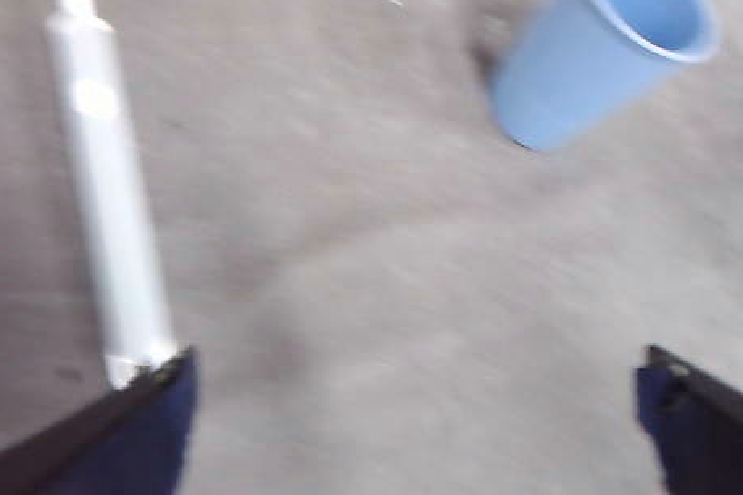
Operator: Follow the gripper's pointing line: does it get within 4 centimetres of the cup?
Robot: No.
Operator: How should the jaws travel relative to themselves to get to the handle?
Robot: 13.4 centimetres to the left; 2.0 centimetres up; 18.4 centimetres forward.
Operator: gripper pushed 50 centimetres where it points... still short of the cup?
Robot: No.
